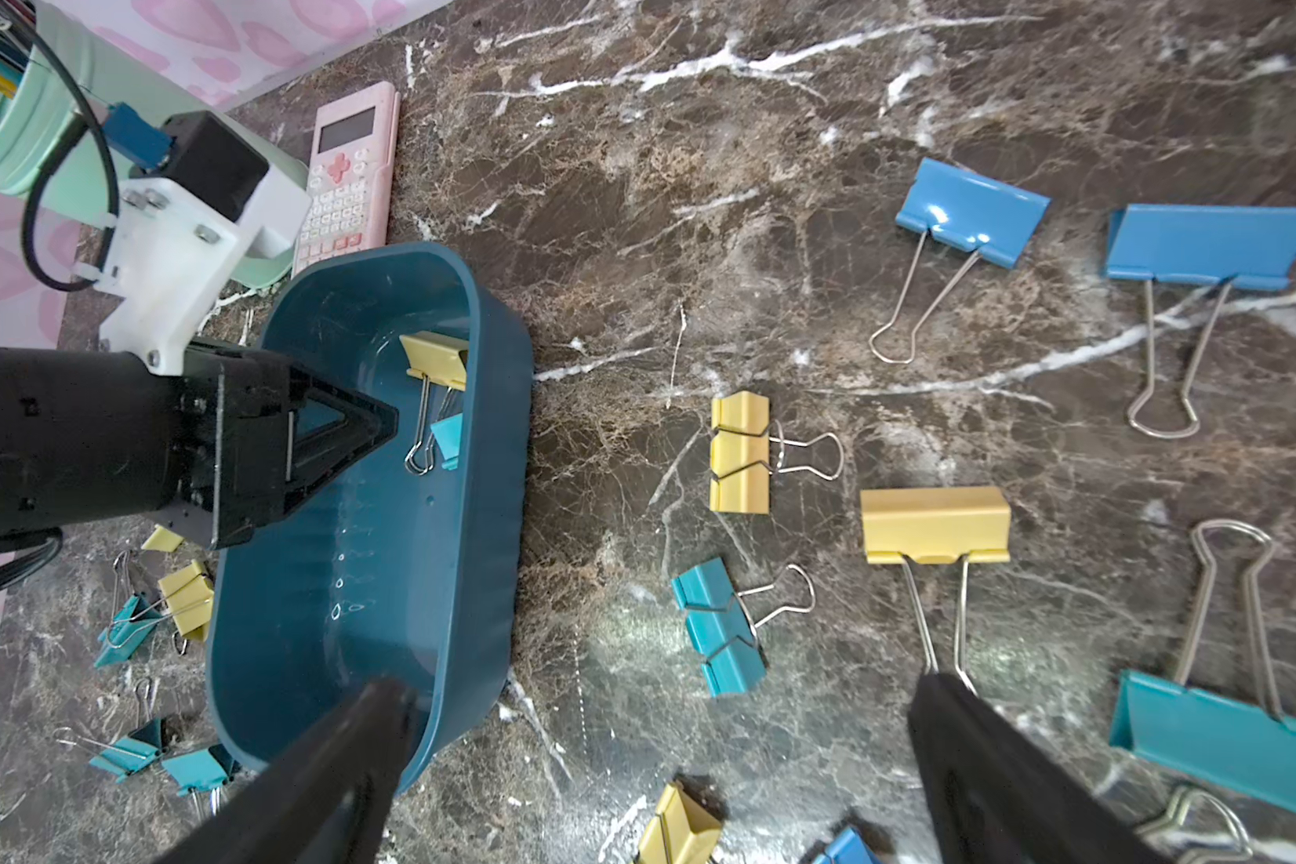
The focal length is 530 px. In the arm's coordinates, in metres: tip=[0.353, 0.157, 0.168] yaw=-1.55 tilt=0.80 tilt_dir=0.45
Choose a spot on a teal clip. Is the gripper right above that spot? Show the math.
Teal clip: at (722, 627)
Spot straight below the gripper: (791, 618)
Offset right in the picture ≈ -0.026 m
Offset up in the picture ≈ -0.003 m
Picture right, in the arm's axes = (cos(yaw), sin(yaw)) = (cos(-1.55), sin(-1.55)) = (0.021, -1.000)
Picture up, in the arm's axes = (-sin(yaw), cos(yaw)) = (1.000, 0.021)
Move = offset right × picture right + offset up × picture up = -0.026 × (0.021, -1.000) + (-0.003) × (1.000, 0.021) = (-0.004, 0.026) m
New position = tip + move = (0.353, 0.157) + (-0.004, 0.026) = (0.349, 0.183) m
Length of the move = √((-0.004)² + 0.026²) = 0.026 m
Lined up (within 0.02 m)? 0.026 ≥ 0.02, so no
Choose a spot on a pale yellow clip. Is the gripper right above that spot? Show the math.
Pale yellow clip: at (434, 353)
Spot straight below the gripper: (791, 618)
Offset right in the picture ≈ -0.199 m
Offset up in the picture ≈ 0.132 m
Picture right, in the arm's axes = (cos(yaw), sin(yaw)) = (cos(-1.55), sin(-1.55)) = (0.021, -1.000)
Picture up, in the arm's axes = (-sin(yaw), cos(yaw)) = (1.000, 0.021)
Move = offset right × picture right + offset up × picture up = -0.199 × (0.021, -1.000) + 0.132 × (1.000, 0.021) = (0.128, 0.202) m
New position = tip + move = (0.353, 0.157) + (0.128, 0.202) = (0.481, 0.359) m
Length of the move = √(0.128² + 0.202²) = 0.239 m
Lined up (within 0.02 m)? 0.239 ≥ 0.02, so no
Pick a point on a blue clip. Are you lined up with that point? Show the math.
Blue clip: at (1265, 754)
Spot straight below the gripper: (791, 618)
Offset right in the picture ≈ 0.144 m
Offset up in the picture ≈ -0.029 m
Picture right, in the arm's axes = (cos(yaw), sin(yaw)) = (cos(-1.55), sin(-1.55)) = (0.021, -1.000)
Picture up, in the arm's axes = (-sin(yaw), cos(yaw)) = (1.000, 0.021)
Move = offset right × picture right + offset up × picture up = 0.144 × (0.021, -1.000) + (-0.029) × (1.000, 0.021) = (-0.026, -0.145) m
New position = tip + move = (0.353, 0.157) + (-0.026, -0.145) = (0.327, 0.012) m
Length of the move = √((-0.026)² + (-0.145)²) = 0.147 m
Lined up (within 0.02 m)? 0.147 ≥ 0.02, so no
